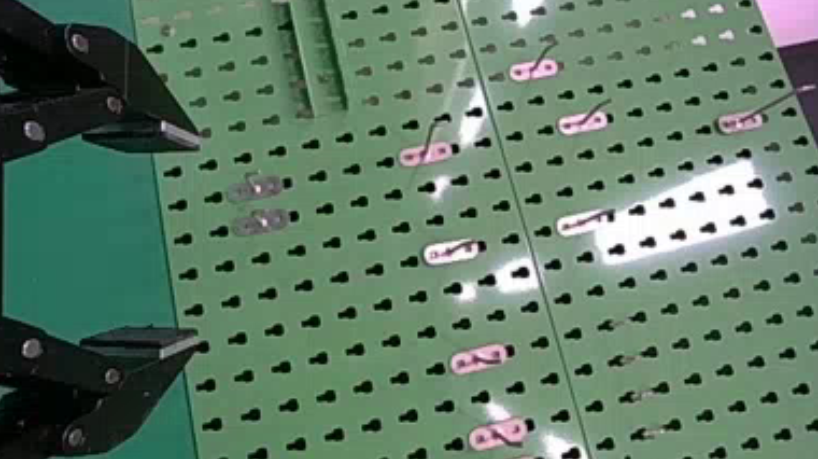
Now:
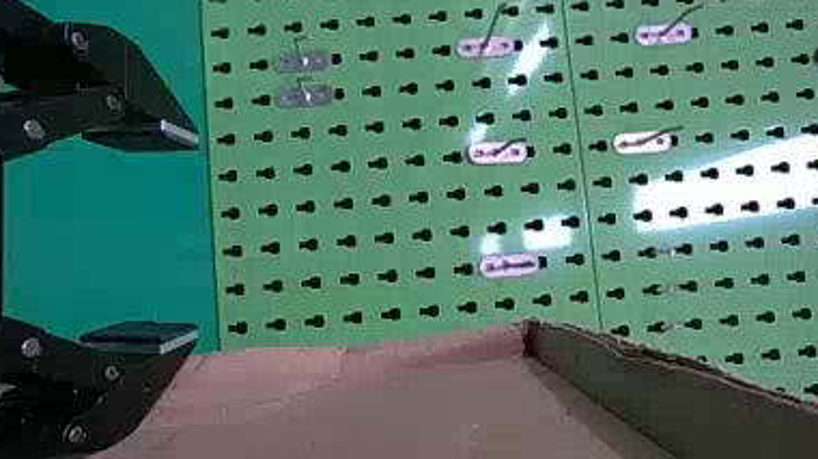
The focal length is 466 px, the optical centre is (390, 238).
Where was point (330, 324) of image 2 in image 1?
[312, 445]
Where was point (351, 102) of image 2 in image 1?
[306, 222]
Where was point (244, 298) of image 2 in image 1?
[222, 433]
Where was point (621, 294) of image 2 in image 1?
[587, 369]
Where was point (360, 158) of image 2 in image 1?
[321, 275]
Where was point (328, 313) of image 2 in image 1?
[309, 435]
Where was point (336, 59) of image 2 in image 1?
[287, 183]
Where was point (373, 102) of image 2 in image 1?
[327, 219]
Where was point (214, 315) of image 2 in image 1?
[193, 455]
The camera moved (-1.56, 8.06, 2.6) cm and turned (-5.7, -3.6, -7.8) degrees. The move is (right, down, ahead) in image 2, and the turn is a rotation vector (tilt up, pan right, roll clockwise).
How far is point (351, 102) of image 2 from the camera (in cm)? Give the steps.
In image 1: (306, 222)
Lens distortion: small
Corrected for the turn = (306, 222) rotated by (5.7, 3.6, 7.8) degrees = (341, 166)
Disparity in y = 166 − 102 = 64 px
Pixels from centre = 166 − 238 = -72 px
Depth = (focal length × move down − pixels from centre × move ahead) ÷ disparity = (466 × 8.06 − (-72) × 2.6) ÷ 64 = (3755.96 − (-187.2)) ÷ 64 = 3943.16 ÷ 64 = 61.6 cm
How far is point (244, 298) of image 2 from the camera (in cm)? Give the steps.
In image 1: (222, 433)
Lens distortion: small
Corrected for the turn = (222, 433) rotated by (5.7, 3.6, 7.8) degrees = (239, 356)
Disparity in y = 356 − 298 = 58 px
Pixels from centre = 356 − 238 = 118 px
Depth = (focal length × move down − pixels from centre × move ahead) ÷ disparity = (466 × 8.06 − 118 × 2.6) ÷ 58 = (3755.96 − 306.8) ÷ 58 = 3449.16 ÷ 58 = 59.5 cm
